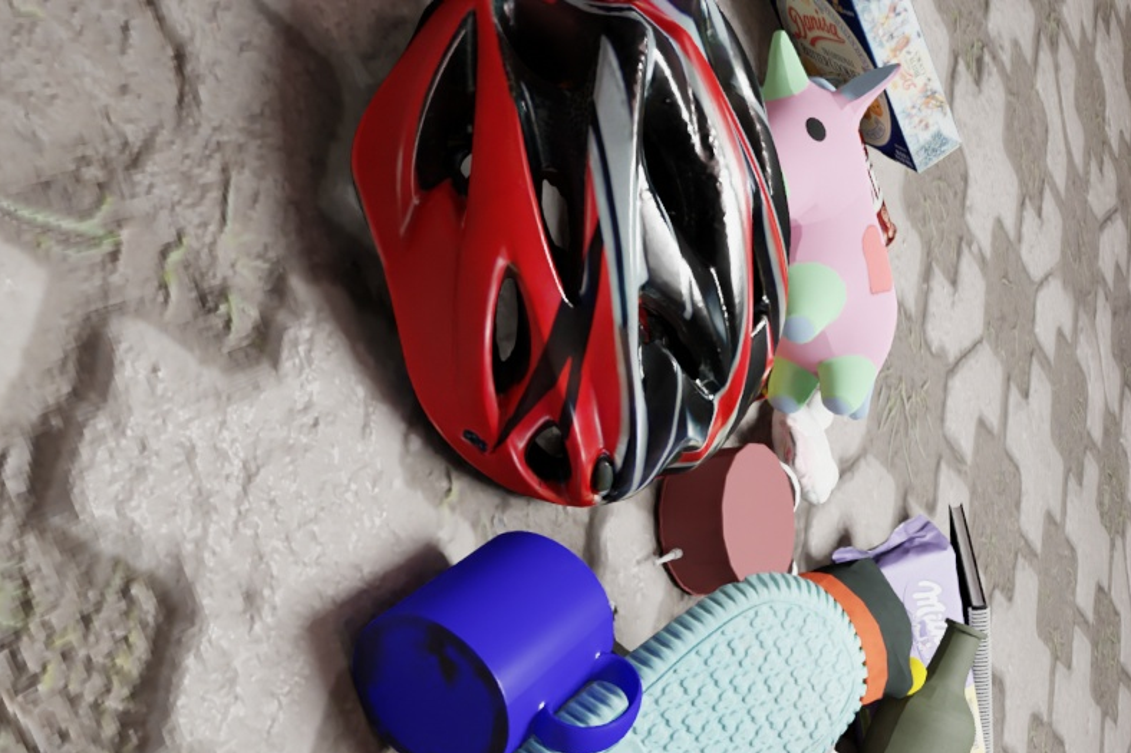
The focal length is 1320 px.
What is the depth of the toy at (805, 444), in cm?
90.1
